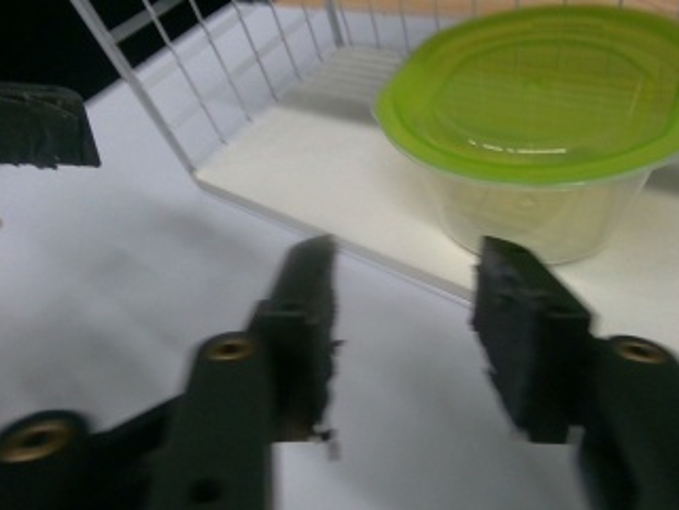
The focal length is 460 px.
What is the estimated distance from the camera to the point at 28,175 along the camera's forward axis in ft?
1.206

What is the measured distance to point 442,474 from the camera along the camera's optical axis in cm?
15.4

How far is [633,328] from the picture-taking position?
0.154 meters

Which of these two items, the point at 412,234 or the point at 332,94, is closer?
the point at 412,234

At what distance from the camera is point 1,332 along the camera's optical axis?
0.258 meters

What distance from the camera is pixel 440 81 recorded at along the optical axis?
173 mm

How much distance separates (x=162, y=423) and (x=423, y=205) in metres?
0.169

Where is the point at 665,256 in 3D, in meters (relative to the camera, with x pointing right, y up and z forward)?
(0.122, 0.000, 0.166)

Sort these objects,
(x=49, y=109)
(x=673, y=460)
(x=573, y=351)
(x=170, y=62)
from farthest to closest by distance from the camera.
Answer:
(x=170, y=62)
(x=49, y=109)
(x=573, y=351)
(x=673, y=460)

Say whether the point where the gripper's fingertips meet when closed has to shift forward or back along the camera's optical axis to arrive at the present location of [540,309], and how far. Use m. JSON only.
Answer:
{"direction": "back", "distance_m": 0.038}

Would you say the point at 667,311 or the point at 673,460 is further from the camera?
the point at 667,311

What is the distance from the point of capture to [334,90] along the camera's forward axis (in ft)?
0.998

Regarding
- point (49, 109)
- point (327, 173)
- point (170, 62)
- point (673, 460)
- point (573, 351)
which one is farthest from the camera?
point (170, 62)

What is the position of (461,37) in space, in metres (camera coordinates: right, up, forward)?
(0.050, 0.088, 0.184)

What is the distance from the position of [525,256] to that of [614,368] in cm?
3.1

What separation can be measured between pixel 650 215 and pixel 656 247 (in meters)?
0.017

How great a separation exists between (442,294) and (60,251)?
237 mm

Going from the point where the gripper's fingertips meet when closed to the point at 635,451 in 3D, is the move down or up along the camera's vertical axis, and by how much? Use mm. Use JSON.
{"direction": "down", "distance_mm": 17}

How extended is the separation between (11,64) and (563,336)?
524mm

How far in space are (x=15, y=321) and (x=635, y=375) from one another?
29.5 cm

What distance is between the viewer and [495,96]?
6.32 inches

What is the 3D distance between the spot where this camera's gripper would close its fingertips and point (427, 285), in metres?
0.093

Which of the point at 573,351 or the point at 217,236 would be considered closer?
the point at 573,351

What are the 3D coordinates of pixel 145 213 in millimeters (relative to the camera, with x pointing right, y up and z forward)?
(-122, 26, 295)

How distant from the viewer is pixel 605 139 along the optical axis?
13.1 cm

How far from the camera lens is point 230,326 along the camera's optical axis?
0.719 ft

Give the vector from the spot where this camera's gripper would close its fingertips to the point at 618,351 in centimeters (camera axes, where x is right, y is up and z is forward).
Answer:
(3.0, -0.9, -4.2)
